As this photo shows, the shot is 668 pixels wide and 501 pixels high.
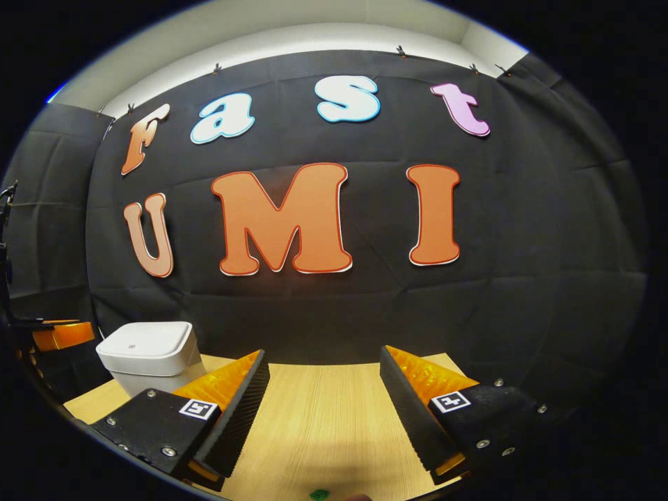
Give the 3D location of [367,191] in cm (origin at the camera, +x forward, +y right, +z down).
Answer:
(55.5, 8.9, -17.2)

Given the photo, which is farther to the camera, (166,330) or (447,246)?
(447,246)

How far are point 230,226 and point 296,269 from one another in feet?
0.763

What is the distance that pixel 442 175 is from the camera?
21.20 inches

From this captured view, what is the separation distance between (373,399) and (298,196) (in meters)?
0.662

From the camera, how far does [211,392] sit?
77 millimetres

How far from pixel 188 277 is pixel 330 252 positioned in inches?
18.48

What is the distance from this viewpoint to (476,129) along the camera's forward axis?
50.8 cm

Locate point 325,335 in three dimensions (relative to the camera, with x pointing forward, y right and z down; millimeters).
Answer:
(639, -21, 296)

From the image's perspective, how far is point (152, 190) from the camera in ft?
1.793

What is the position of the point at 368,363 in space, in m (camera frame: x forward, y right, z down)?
(0.663, 0.125, 0.432)

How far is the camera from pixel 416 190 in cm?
55.1

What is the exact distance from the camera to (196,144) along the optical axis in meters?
0.539

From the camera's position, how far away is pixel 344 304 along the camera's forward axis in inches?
24.19

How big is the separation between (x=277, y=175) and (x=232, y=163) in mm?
156

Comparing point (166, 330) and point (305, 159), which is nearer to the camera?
point (166, 330)

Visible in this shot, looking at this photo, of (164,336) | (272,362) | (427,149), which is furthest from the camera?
(272,362)

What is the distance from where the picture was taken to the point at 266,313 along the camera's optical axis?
2.068ft

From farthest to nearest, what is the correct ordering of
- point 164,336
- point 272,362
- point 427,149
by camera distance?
point 272,362
point 427,149
point 164,336

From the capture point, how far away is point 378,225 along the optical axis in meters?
0.571

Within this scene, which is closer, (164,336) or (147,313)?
(164,336)

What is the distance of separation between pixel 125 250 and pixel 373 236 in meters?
0.869

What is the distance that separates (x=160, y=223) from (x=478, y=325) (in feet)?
3.768
